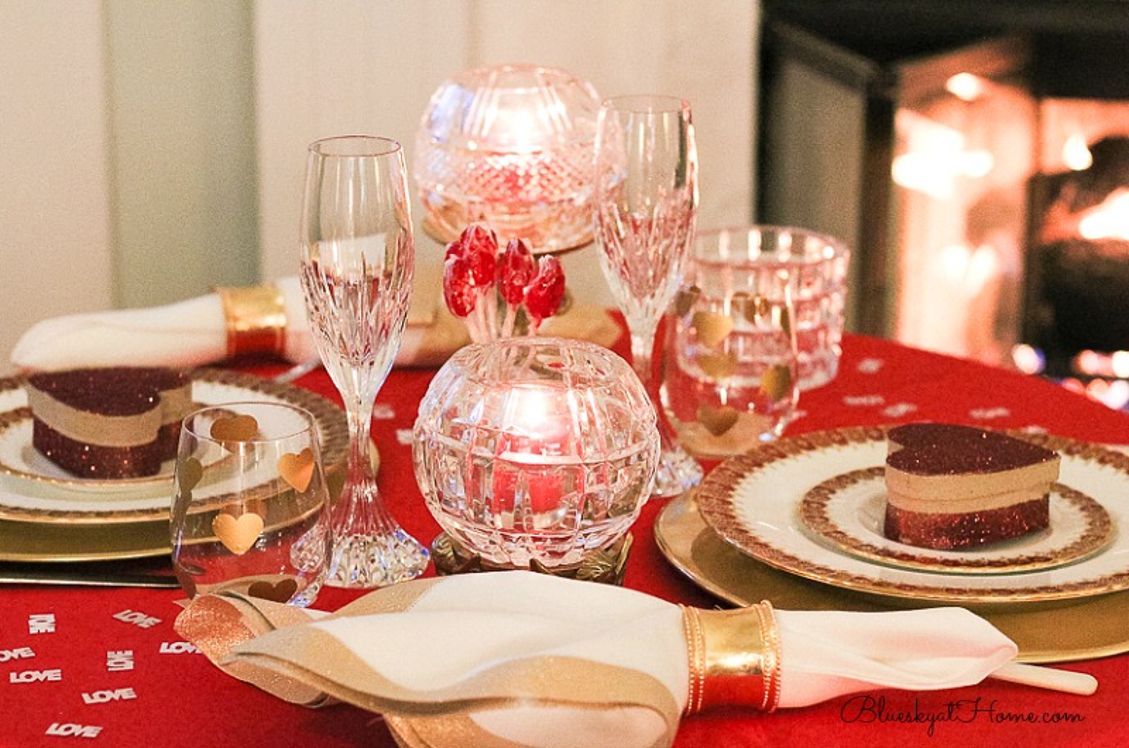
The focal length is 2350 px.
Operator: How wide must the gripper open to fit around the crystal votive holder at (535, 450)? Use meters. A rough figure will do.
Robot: 0.12 meters, roughly.
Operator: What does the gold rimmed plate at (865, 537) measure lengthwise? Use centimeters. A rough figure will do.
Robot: Probably 16 centimeters.
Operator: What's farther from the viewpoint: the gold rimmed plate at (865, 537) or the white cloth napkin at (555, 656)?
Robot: It would be the gold rimmed plate.
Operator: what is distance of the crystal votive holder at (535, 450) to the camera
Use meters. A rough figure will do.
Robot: Somewhere near 1.13 meters.
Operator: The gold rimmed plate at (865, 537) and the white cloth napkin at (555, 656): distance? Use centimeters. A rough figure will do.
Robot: 27 centimeters or so.
